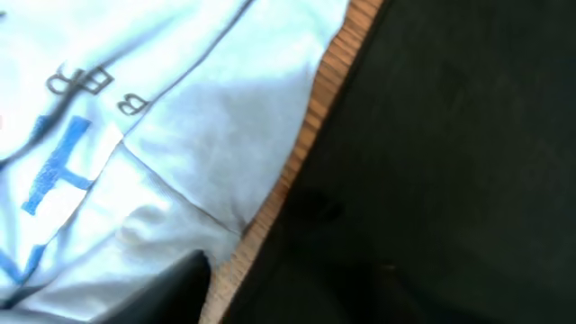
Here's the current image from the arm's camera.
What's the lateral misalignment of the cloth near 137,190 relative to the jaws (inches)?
Just about 2.8 inches to the left.
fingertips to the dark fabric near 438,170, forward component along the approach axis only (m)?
Around 0.048 metres to go.
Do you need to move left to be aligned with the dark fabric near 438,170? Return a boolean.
false
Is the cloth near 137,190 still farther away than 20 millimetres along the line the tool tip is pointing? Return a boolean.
true
